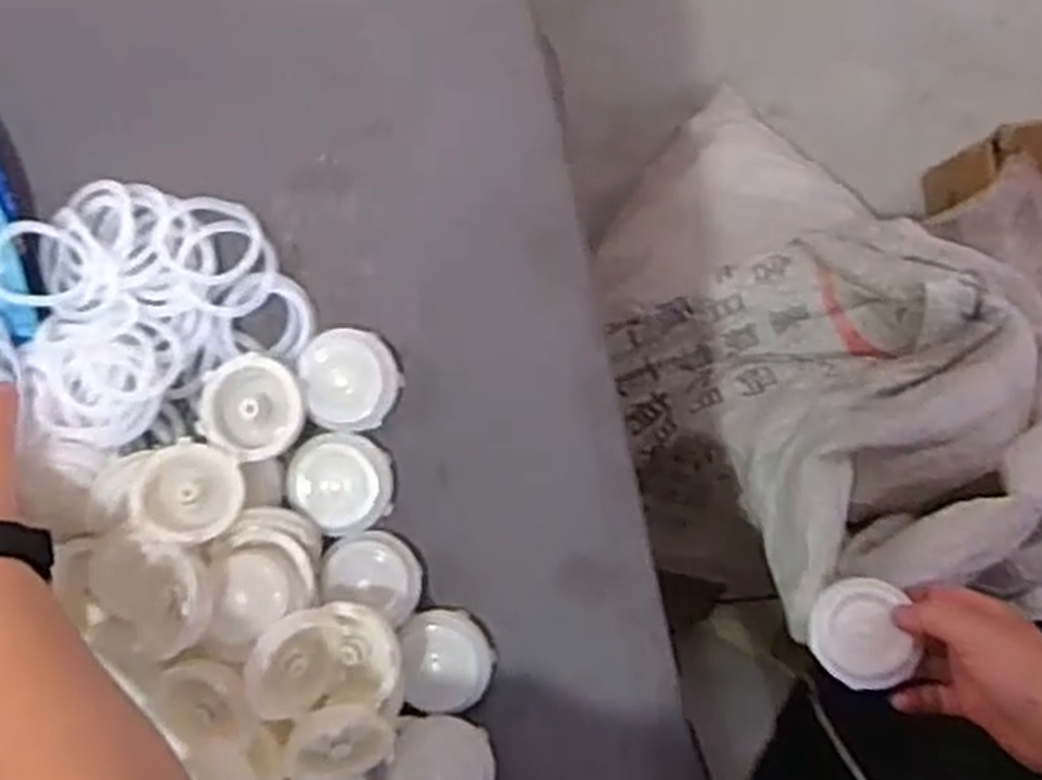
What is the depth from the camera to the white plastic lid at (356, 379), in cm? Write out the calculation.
Opposite edges: (298, 378), (402, 378)
Real size across the view ≈ 5.9 cm
Size in pixels = 402 − 298 = 104 px
Focal length ≈ 1030 px
Depth = focal length × real size / size in pixels = 1030 × 5.9 / 104 = 58.4 cm
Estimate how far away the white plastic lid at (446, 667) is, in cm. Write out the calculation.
Opposite edges: (446, 608), (446, 714)
Real size across the view ≈ 6.0 cm
Size in pixels = 714 − 608 = 106 px
Depth = focal length × real size / size in pixels = 1030 × 6.0 / 106 = 58.3 cm
